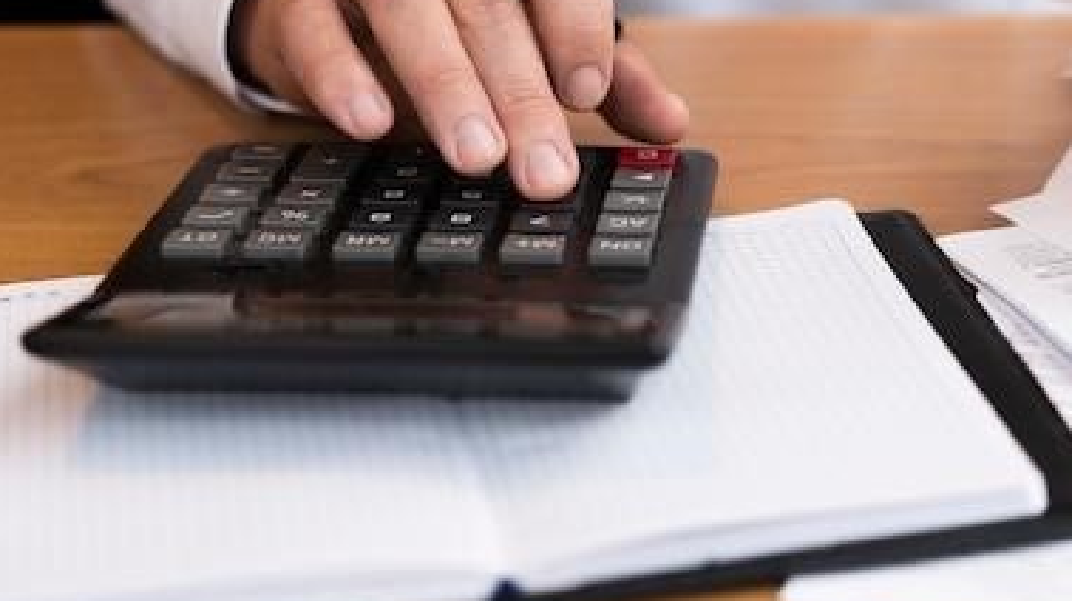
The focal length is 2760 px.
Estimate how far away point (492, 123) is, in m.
0.735
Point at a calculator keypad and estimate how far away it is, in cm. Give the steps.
Pixel: (415, 211)
Edges: (177, 216), (659, 216)
Size in pixels = 659 - 177 = 482 px
True size ≈ 12.2 cm
Distance = focal length × true size / size in pixels = 2760 × 12.2 / 482 = 69.9 cm
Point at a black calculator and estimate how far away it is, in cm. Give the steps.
Pixel: (395, 273)
Edges: (26, 335), (696, 256)
Size in pixels = √((696 - 26)² + (335 - 256)²) = 675 px
True size ≈ 16.1 cm
Distance = focal length × true size / size in pixels = 2760 × 16.1 / 675 = 65.8 cm
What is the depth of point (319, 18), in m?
0.796
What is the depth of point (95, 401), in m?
0.635
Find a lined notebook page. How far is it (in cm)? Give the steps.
Pixel: (755, 423)
Edges: (494, 497), (959, 367)
Size in pixels = √((959 - 494)² + (497 - 367)²) = 483 px
True size ≈ 10.9 cm
Distance = focal length × true size / size in pixels = 2760 × 10.9 / 483 = 62.3 cm
